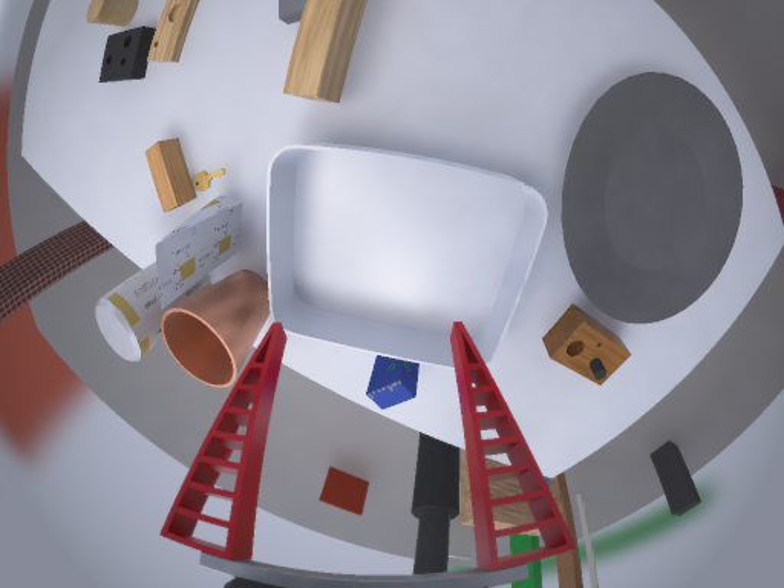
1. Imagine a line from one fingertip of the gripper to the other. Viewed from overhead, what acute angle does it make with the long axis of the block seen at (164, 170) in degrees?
about 76°
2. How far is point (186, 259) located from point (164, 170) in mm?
about 102 millimetres
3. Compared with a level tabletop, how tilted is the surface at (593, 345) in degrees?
about 1°
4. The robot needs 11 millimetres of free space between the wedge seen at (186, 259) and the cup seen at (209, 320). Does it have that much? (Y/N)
N
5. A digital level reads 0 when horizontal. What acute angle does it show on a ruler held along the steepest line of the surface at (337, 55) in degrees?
about 90°
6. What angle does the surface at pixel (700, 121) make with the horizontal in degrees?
about 23°
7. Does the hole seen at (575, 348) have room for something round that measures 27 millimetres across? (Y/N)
N
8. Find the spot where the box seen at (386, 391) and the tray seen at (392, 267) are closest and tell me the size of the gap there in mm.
about 9 millimetres
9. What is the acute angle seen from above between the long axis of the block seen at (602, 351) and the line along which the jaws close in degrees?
about 26°
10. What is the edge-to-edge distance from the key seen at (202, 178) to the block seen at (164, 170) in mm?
about 6 millimetres
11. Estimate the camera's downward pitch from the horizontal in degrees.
about 60°
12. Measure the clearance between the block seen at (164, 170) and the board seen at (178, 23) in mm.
about 79 millimetres
